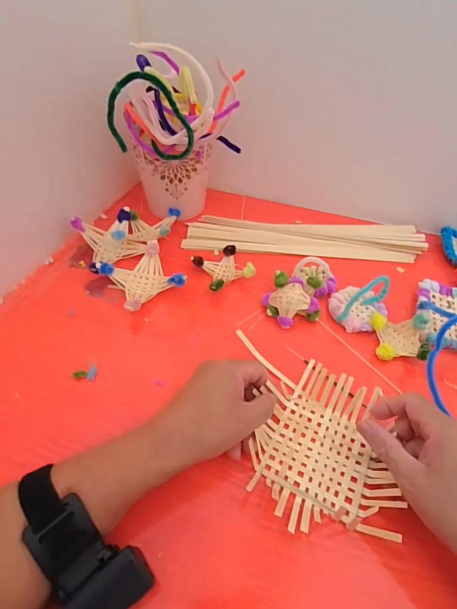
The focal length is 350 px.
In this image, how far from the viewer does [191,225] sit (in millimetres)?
527

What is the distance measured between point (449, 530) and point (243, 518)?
14.8cm

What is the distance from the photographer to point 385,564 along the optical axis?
0.890 feet

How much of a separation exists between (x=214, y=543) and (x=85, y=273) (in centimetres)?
34.9

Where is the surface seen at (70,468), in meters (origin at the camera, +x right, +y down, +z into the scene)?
(-0.111, 0.116, 0.244)

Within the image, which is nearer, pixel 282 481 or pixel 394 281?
pixel 282 481

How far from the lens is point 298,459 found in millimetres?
316

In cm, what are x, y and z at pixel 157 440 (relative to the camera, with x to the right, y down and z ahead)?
(-5.3, 10.1, 25.7)

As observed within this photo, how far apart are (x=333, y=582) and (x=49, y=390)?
0.994 feet

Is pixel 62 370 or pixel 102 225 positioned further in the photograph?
pixel 102 225

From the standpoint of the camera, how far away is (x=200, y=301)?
448 millimetres

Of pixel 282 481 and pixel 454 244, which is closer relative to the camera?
pixel 282 481

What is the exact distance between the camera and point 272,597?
10.03 inches

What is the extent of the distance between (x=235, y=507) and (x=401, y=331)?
273 millimetres

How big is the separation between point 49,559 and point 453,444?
0.283m

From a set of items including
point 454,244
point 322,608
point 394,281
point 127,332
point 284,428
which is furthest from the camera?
point 454,244

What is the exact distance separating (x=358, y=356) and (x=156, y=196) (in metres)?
0.368

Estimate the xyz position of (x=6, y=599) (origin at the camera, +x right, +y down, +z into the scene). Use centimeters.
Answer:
(-12.8, 17.1, 20.0)

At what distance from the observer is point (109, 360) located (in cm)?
37.9

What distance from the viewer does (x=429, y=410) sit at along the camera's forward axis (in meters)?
0.275

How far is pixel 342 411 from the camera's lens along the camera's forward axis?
0.347 m

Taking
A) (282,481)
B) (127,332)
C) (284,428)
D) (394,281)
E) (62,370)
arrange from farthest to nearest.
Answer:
(394,281)
(127,332)
(62,370)
(284,428)
(282,481)

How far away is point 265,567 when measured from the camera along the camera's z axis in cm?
26.5
